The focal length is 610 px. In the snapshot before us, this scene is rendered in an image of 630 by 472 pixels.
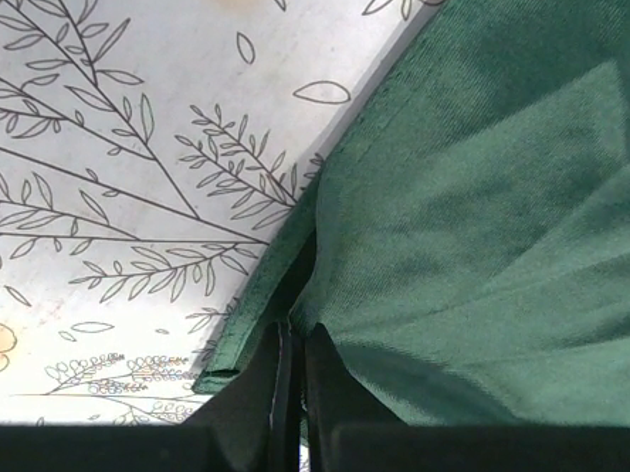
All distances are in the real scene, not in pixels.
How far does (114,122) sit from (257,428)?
2.62 inches

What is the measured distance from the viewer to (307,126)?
12.5 centimetres

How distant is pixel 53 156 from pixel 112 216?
1.7 cm

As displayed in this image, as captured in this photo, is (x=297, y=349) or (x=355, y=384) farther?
(x=297, y=349)

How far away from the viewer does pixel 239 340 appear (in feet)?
0.51

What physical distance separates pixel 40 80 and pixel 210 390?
0.302 ft

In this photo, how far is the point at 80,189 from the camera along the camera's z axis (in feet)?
0.40

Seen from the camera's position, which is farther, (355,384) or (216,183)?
(216,183)

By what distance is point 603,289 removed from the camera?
0.17 m

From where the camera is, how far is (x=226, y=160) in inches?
4.95

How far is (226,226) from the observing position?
135mm

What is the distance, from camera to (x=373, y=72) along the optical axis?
122mm

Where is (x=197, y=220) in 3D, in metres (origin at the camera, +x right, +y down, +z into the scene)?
(-0.025, -0.003, 0.132)

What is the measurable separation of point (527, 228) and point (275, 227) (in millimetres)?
64

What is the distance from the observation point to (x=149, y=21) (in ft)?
0.35

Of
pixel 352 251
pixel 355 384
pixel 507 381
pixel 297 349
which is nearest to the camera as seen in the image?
pixel 355 384

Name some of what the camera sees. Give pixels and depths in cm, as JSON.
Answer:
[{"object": "napkin", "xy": [613, 218], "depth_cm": 15.8}]

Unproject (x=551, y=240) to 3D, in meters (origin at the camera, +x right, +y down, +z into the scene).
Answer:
(0.061, 0.001, 0.158)
